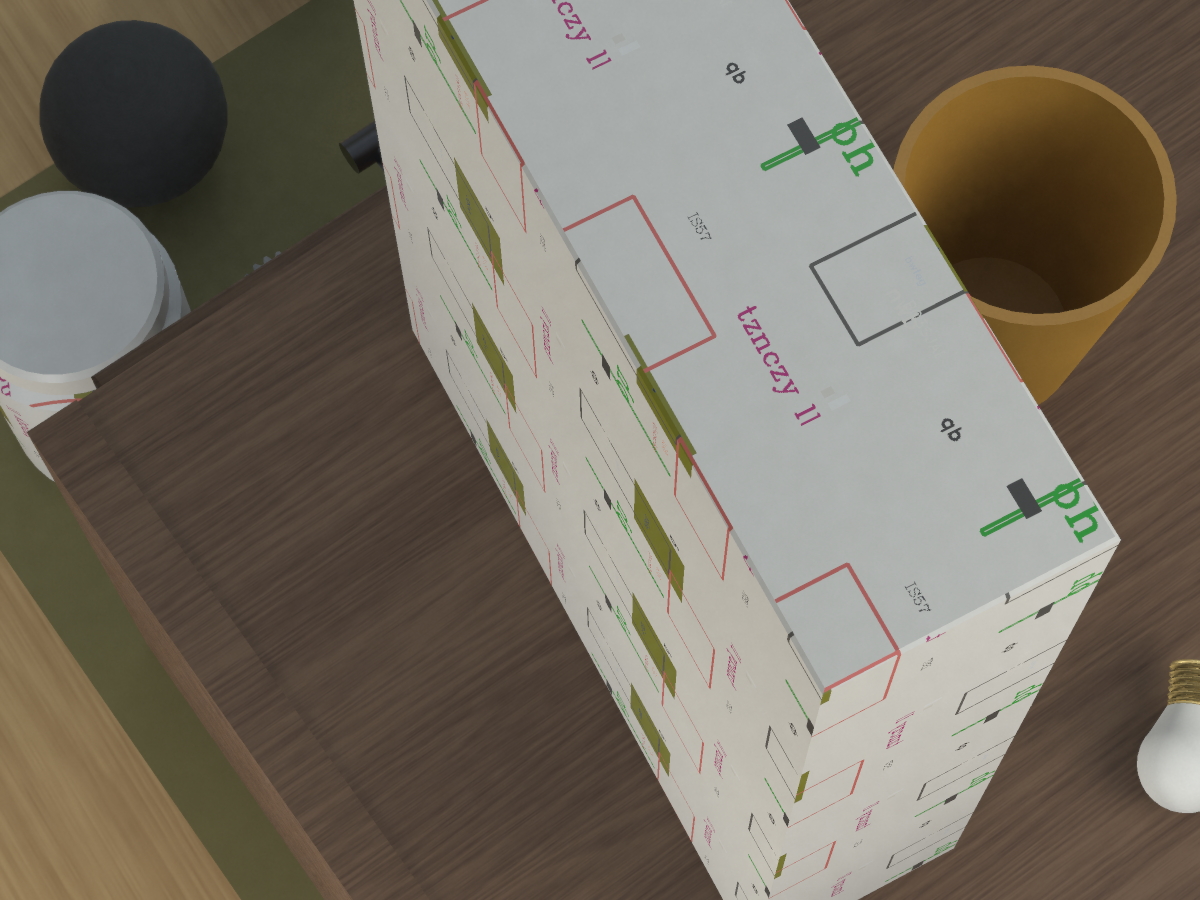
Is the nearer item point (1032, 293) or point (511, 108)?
point (511, 108)

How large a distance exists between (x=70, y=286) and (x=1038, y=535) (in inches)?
19.12

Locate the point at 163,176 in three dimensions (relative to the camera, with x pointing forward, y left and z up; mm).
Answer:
(1008, 151, 94)

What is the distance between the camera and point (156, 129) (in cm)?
99.7

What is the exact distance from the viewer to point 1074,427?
0.793 meters

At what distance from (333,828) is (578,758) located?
66mm

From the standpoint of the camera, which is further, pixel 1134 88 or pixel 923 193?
pixel 1134 88

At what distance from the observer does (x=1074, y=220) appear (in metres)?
0.771

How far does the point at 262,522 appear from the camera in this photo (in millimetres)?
785

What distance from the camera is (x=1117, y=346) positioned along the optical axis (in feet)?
2.627

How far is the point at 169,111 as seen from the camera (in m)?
0.999

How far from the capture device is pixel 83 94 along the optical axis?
996mm

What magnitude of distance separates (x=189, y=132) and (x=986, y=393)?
1.785 feet

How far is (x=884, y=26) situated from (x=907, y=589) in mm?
364

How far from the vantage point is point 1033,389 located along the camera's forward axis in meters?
0.768

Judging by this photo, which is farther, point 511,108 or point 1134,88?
point 1134,88

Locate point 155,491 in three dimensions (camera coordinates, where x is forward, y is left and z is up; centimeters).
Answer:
(78.8, 12.0, -1.1)
